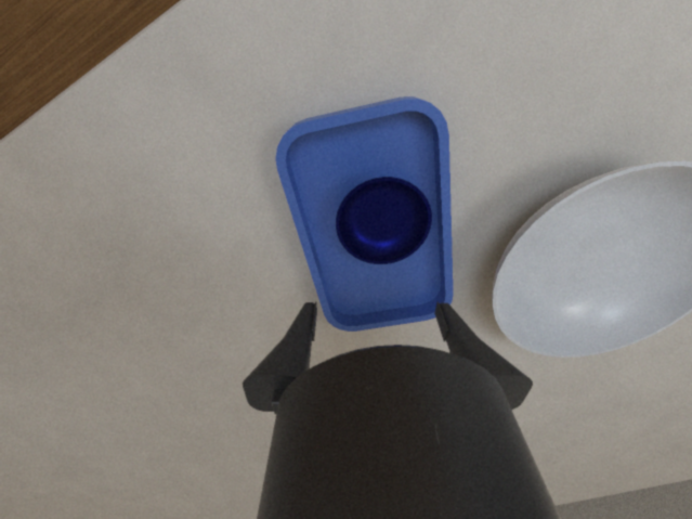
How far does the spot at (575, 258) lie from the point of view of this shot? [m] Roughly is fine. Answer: The camera is 0.29 m from the spot at (575, 258).
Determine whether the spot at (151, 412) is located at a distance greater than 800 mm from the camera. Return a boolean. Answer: false
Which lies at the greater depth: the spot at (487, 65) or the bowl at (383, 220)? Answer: The bowl at (383, 220) is the more distant one.
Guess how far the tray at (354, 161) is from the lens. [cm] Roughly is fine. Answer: Depth: 24 cm.
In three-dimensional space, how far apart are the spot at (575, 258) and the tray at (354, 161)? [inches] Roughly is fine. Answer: My estimate is 9 in.
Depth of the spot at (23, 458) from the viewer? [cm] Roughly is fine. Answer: 49 cm or so.
